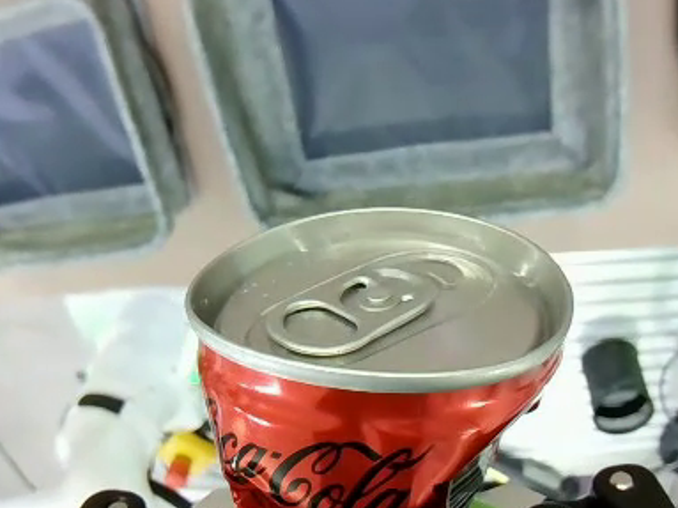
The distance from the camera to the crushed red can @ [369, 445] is 9.9 centimeters.
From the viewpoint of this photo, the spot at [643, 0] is 43.5 centimeters away.
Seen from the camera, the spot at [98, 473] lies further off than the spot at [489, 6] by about 17.0 centimeters.
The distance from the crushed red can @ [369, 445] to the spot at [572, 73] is 44.0 centimeters.
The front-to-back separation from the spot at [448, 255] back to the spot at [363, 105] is 36.8 centimeters.
